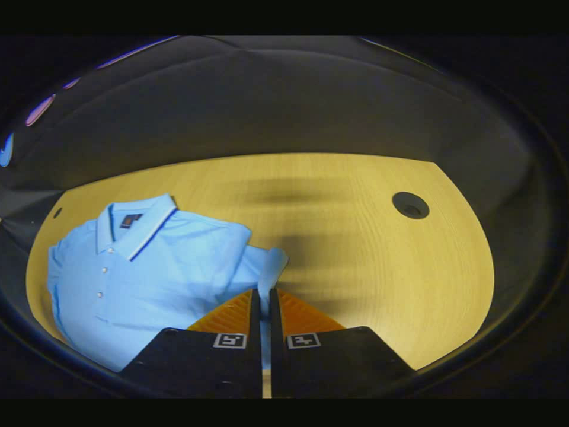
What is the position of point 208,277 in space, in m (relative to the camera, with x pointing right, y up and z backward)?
(-0.076, -0.074, -0.171)

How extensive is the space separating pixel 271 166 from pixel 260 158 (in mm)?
34

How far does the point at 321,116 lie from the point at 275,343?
28.3 centimetres

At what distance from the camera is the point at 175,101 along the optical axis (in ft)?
0.60

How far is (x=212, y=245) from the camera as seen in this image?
0.640 ft

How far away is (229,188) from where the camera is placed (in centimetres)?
25.6

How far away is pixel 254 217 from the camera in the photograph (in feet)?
0.73

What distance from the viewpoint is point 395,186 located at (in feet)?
0.83

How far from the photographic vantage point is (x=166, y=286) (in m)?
0.16

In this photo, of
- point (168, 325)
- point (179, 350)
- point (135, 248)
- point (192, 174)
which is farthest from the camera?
point (192, 174)

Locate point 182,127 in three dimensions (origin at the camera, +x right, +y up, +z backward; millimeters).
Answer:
(-151, 151, -231)

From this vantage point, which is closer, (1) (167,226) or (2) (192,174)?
(1) (167,226)

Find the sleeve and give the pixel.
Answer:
(268, 266)

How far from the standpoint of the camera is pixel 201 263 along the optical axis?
18.2 centimetres

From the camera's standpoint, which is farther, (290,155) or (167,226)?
(290,155)

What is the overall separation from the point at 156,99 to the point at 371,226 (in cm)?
33.8

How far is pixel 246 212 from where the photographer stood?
22.8 cm

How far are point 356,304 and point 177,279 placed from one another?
0.19 m

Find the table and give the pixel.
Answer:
(368, 261)
